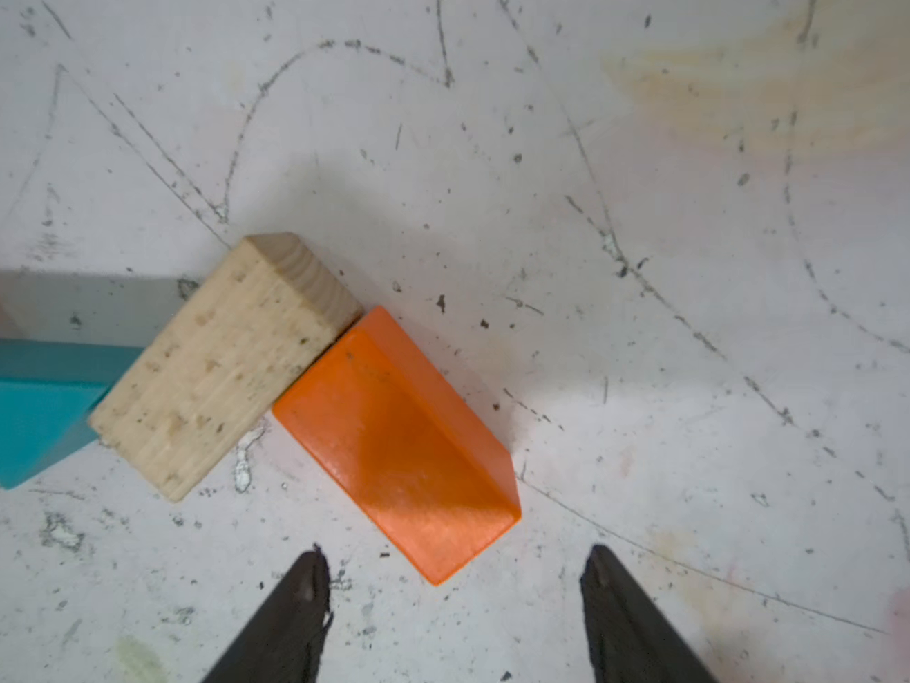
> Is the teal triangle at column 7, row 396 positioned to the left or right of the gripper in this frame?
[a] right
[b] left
b
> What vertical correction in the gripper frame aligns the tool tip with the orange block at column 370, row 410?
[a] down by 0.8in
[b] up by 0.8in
b
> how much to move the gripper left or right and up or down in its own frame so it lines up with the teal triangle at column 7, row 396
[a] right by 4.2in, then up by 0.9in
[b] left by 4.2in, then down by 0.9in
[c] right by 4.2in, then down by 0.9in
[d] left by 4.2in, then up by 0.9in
d
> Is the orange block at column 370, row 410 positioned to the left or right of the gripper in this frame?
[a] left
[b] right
a
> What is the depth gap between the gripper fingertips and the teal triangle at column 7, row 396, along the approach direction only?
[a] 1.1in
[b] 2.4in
a
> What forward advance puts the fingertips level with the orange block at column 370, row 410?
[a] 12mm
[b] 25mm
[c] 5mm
b
